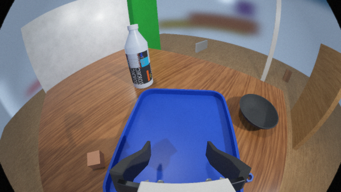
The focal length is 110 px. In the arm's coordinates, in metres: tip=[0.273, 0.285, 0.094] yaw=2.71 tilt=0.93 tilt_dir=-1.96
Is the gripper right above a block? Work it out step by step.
Block: at (96, 159)
Going straight down, the gripper lands at: (178, 160)
Error right in the image ≈ -0.151 m
Error up in the image ≈ -0.021 m
Image right, in the arm's axes = (cos(yaw), sin(yaw)) = (cos(2.71), sin(2.71)) = (-0.908, 0.418)
Image up, in the arm's axes = (-sin(yaw), cos(yaw)) = (-0.418, -0.908)
Move = error right × image right + error up × image up = -0.151 × (-0.908, 0.418) + (-0.021) × (-0.418, -0.908) = (0.146, -0.044) m
Goal = tip + move = (0.273, 0.285) + (0.146, -0.044) = (0.419, 0.241) m
Distance to move = √(0.146² + (-0.044)²) = 0.152 m
Lined up (within 0.02 m)? 0.152 ≥ 0.02, so no
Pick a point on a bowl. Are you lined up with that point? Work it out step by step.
Bowl: at (258, 111)
Going straight down, the gripper lands at: (178, 160)
Error right in the image ≈ 0.217 m
Error up in the image ≈ 0.098 m
Image right, in the arm's axes = (cos(yaw), sin(yaw)) = (cos(2.71), sin(2.71)) = (-0.908, 0.418)
Image up, in the arm's axes = (-sin(yaw), cos(yaw)) = (-0.418, -0.908)
Move = error right × image right + error up × image up = 0.217 × (-0.908, 0.418) + 0.098 × (-0.418, -0.908) = (-0.238, 0.002) m
Goal = tip + move = (0.273, 0.285) + (-0.238, 0.002) = (0.035, 0.287) m
Distance to move = √((-0.238)² + 0.002²) = 0.238 m
Lined up (within 0.02 m)? 0.238 ≥ 0.02, so no
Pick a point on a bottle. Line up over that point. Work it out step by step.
Bottle: at (138, 58)
Going straight down, the gripper lands at: (178, 160)
Error right in the image ≈ -0.101 m
Error up in the image ≈ 0.222 m
Image right, in the arm's axes = (cos(yaw), sin(yaw)) = (cos(2.71), sin(2.71)) = (-0.908, 0.418)
Image up, in the arm's axes = (-sin(yaw), cos(yaw)) = (-0.418, -0.908)
Move = error right × image right + error up × image up = -0.101 × (-0.908, 0.418) + 0.222 × (-0.418, -0.908) = (-0.001, -0.244) m
Goal = tip + move = (0.273, 0.285) + (-0.001, -0.244) = (0.272, 0.041) m
Distance to move = √((-0.001)² + (-0.244)²) = 0.244 m
Lined up before moving (within 0.02 m)? 0.244 ≥ 0.02, so no
